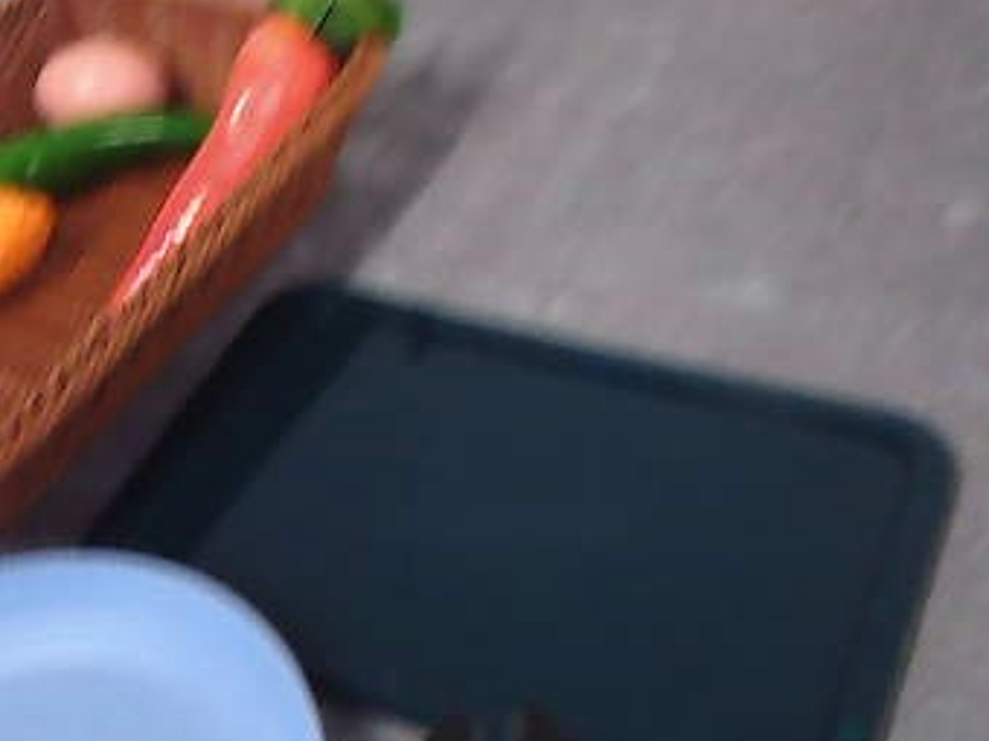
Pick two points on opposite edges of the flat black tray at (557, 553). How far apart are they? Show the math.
Actual size ≈ 27.0 cm
Edges: (188, 401), (908, 660)
Apparent size = sqrt((908 - 188)^2 + (660 - 401)^2) = 765 px
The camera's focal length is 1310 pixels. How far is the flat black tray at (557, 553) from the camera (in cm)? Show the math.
Depth = focal length * actual size / apparent size = 1310 * 27.0 / 765 = 46.2 cm
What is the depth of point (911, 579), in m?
0.40
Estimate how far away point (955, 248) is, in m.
0.50
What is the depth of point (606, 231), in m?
0.53
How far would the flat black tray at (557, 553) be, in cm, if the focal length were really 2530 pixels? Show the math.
Depth = focal length * actual size / apparent size = 2530 * 27.0 / 765 = 89.3 cm
